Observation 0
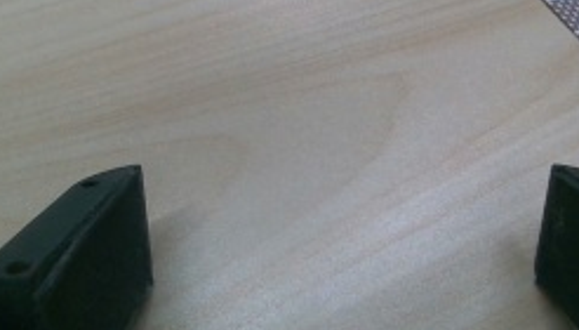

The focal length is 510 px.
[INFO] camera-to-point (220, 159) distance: 11.5 cm.
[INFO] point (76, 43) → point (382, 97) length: 7.9 cm.
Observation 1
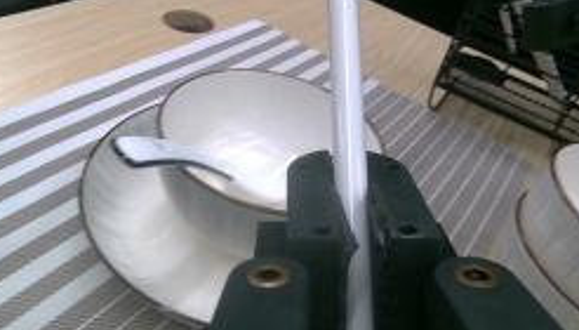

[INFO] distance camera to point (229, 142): 29.0 cm.
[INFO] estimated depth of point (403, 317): 8.0 cm.
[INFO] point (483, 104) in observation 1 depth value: 46.3 cm.
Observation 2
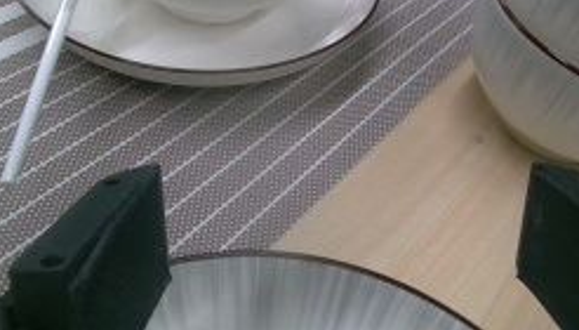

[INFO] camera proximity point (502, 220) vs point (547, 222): Point (547, 222).
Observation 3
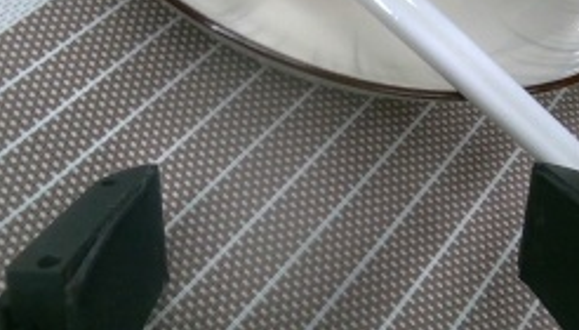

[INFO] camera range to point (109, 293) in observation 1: 24.9 cm.
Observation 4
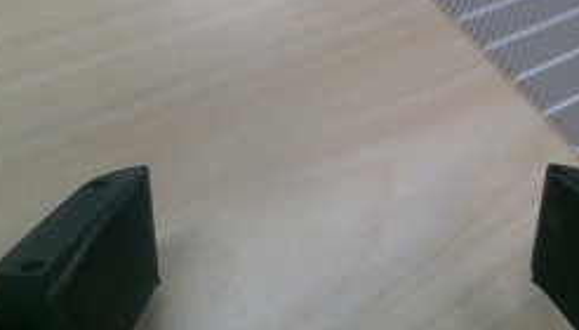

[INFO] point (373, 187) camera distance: 12.3 cm.
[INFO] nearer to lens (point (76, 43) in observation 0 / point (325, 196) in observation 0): Point (325, 196) in observation 0.
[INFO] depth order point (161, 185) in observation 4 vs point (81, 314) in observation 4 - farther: Point (161, 185) in observation 4.
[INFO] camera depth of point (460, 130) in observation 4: 13.3 cm.
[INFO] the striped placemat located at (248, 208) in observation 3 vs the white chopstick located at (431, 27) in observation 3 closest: The white chopstick.
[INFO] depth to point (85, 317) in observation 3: 6.6 cm.
